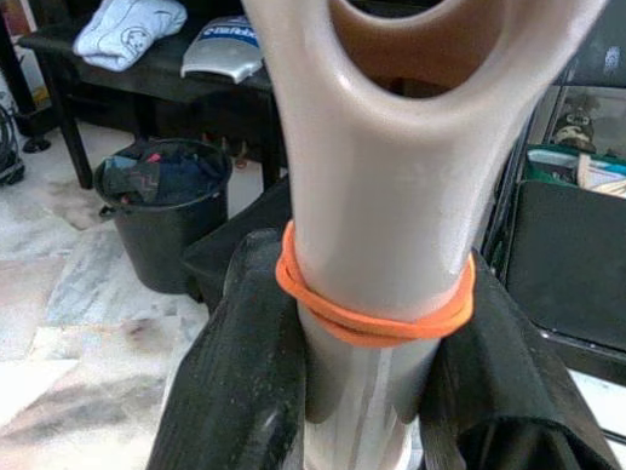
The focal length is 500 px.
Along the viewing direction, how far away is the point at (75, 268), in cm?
117.8 cm
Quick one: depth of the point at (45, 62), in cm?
119.5 cm
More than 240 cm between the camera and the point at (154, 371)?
no
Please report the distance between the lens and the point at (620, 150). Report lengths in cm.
130.1 cm
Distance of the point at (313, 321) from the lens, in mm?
64 mm
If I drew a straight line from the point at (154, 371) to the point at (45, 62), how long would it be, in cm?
79.9 cm
